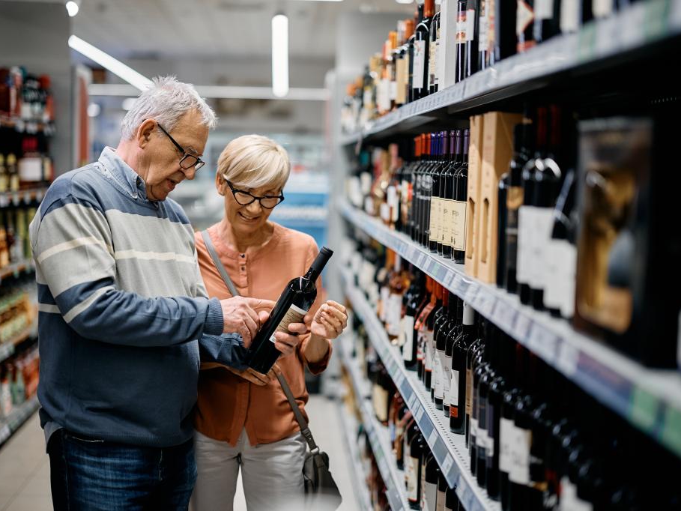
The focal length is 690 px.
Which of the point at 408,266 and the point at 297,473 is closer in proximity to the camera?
the point at 297,473

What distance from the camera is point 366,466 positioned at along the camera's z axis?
11.9 feet

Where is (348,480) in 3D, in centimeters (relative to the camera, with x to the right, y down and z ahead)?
(5, 132, 408)

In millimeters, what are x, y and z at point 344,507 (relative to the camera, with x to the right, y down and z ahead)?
(23, 1320, 3634)

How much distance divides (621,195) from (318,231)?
609 cm

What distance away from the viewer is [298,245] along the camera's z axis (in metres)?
2.27

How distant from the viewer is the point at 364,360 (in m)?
4.06

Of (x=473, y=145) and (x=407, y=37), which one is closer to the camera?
(x=473, y=145)

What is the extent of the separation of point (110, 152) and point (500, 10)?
1087 millimetres

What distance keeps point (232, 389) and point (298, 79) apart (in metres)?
10.5

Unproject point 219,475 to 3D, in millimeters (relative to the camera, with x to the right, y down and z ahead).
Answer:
(-374, 681, 2144)

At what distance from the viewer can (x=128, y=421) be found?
5.96ft

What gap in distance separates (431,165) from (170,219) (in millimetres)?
879

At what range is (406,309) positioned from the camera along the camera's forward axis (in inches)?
103

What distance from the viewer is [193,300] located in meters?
1.79

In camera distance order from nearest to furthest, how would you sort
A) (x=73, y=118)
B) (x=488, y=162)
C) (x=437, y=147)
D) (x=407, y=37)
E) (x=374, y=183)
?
1. (x=488, y=162)
2. (x=437, y=147)
3. (x=407, y=37)
4. (x=374, y=183)
5. (x=73, y=118)

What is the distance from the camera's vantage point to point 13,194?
441 centimetres

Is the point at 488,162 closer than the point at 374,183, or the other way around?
the point at 488,162

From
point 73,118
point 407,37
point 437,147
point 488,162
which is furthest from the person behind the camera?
point 73,118

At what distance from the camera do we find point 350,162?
17.5 ft

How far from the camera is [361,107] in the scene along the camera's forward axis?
4194 mm

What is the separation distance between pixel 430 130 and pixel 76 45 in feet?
13.4

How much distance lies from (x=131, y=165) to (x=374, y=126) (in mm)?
1437
